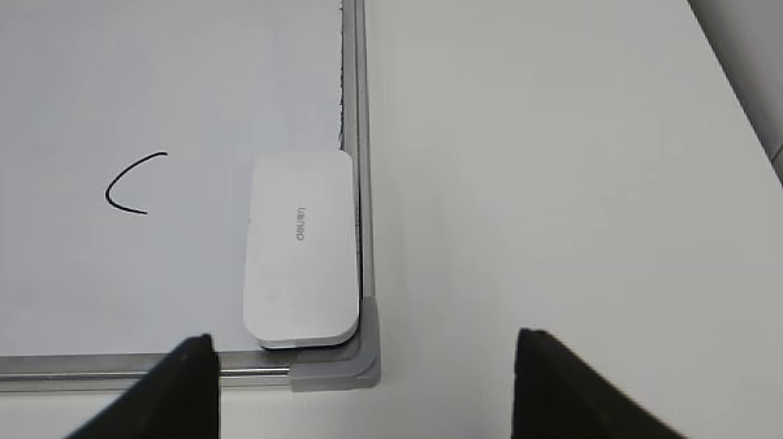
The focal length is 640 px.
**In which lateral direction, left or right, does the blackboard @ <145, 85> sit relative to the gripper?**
left

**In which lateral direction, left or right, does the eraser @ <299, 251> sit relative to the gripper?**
left

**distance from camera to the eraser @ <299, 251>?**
382 mm

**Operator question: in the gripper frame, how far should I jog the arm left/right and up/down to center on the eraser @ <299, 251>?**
left: 34 mm and down: 89 mm

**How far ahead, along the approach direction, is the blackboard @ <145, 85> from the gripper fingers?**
408 mm

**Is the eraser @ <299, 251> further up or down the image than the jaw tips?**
up

